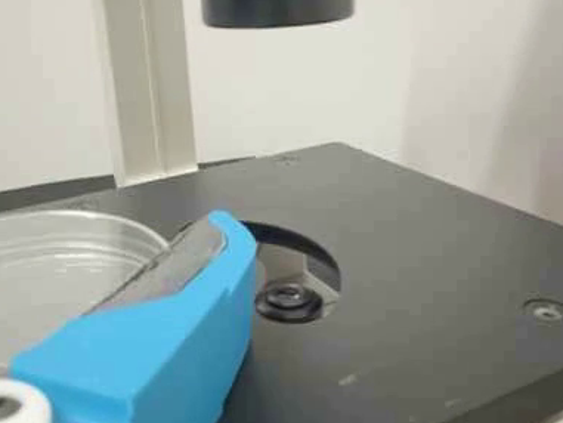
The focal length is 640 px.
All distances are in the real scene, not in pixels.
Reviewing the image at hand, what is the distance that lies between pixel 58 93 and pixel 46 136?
10.5cm

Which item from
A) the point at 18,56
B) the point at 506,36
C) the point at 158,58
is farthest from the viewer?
the point at 18,56

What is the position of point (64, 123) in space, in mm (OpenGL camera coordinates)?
(-270, 109, -779)

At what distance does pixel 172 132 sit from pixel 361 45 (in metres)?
0.22

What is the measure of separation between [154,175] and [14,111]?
571 mm

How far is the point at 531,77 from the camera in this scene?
357 mm

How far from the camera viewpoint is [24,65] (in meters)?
0.80

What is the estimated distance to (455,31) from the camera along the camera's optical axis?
0.40 metres

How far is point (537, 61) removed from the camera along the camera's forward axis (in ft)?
1.16

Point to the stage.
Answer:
(424, 278)

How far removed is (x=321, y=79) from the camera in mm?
533

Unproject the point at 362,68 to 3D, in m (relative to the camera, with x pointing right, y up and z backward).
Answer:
(0.061, 0.108, -0.486)

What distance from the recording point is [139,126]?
0.31 m

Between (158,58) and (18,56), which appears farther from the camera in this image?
(18,56)

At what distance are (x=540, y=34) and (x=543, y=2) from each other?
0.02m

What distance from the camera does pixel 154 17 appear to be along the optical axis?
0.29 m

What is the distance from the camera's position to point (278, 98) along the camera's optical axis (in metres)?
0.60
